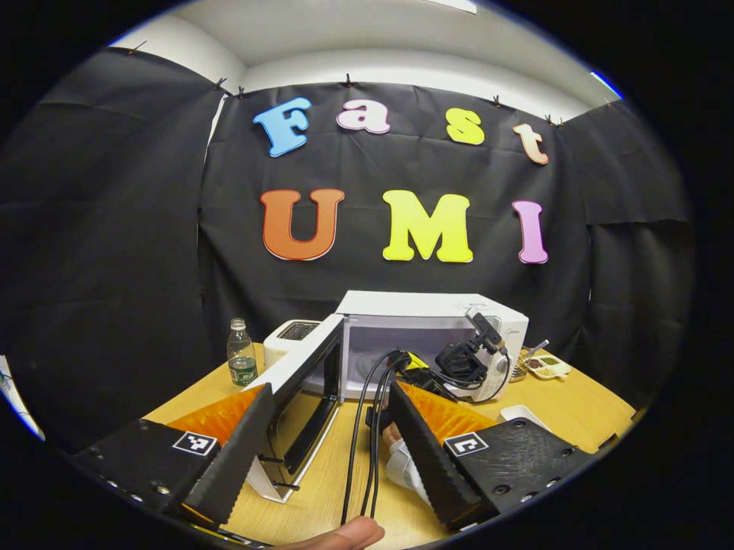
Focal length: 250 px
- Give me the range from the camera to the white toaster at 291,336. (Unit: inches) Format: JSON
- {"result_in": 19.1}
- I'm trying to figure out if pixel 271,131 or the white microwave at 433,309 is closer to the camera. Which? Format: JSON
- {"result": "white microwave at 433,309"}
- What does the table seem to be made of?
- Wood or wood laminate.
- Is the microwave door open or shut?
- Open.
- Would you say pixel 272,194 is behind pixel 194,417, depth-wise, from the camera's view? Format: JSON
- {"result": true}
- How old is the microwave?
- Can't tell from the photo.
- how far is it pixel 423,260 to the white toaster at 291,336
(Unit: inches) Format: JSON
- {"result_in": 21.1}
